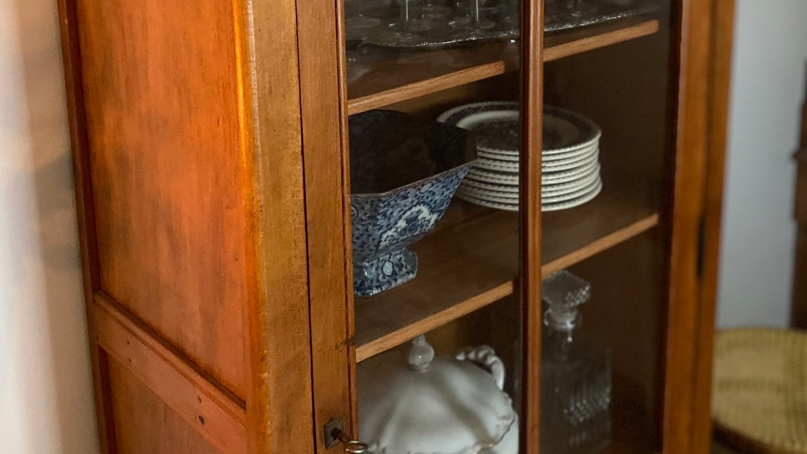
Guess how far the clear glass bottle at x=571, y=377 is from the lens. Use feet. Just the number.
6.2
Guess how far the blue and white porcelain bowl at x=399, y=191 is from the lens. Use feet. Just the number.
5.4
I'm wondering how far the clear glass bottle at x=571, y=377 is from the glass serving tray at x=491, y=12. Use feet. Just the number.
1.8
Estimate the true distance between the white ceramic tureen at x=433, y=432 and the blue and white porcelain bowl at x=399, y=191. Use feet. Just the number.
1.1
